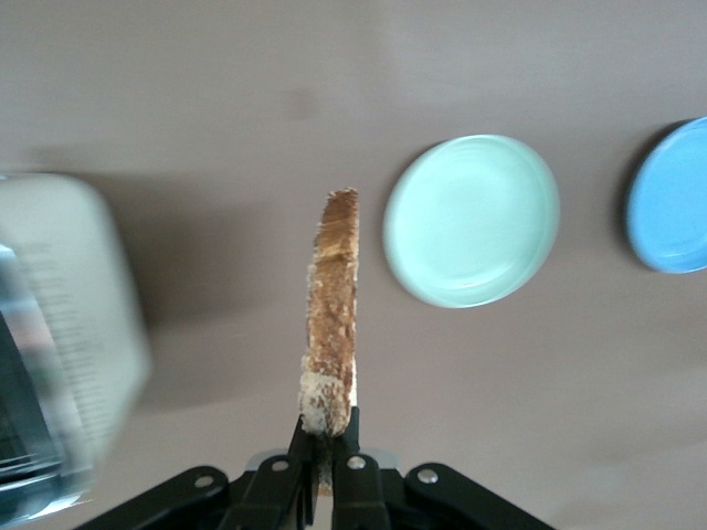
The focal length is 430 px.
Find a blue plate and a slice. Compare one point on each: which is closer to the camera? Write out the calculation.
Blue plate: at (666, 209), depth: about 54.1 cm
Slice: at (327, 383), depth: about 12.9 cm
Comparison: 12.9 < 54.1
Closer to the camera: slice
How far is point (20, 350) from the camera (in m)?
0.281
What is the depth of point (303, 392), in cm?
13.2
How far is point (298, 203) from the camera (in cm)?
46.6
